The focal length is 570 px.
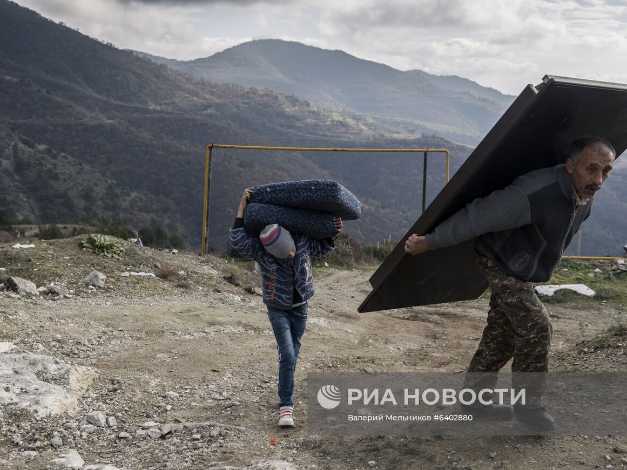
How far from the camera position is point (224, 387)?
4494mm

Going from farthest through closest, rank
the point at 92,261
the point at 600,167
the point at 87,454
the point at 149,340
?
1. the point at 92,261
2. the point at 149,340
3. the point at 87,454
4. the point at 600,167

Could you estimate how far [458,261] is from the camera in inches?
147

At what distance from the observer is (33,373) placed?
395cm

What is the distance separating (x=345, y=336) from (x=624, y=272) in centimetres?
714

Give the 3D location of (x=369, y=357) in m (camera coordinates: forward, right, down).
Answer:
(5.77, 0.57, 1.25)

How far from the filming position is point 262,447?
11.0 ft

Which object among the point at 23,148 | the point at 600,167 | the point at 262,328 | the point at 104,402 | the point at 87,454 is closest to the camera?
the point at 600,167

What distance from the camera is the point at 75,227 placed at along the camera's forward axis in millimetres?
23366

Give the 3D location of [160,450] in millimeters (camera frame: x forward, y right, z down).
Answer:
(3376, -915, 1290)

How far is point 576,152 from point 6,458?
3427mm

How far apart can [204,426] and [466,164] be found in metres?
2.29

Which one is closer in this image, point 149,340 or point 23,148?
point 149,340

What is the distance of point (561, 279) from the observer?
1076 centimetres

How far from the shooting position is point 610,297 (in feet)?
30.6

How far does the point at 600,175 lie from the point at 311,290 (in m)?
1.83

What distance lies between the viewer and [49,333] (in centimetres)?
512

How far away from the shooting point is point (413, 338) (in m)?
7.07

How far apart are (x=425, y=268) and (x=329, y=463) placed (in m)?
1.36

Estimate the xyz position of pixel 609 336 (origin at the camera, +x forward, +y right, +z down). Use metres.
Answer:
(5.19, 2.70, 0.93)

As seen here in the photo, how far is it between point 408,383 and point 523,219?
2.26 metres

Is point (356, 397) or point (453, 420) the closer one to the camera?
point (453, 420)

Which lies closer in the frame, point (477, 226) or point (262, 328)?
point (477, 226)
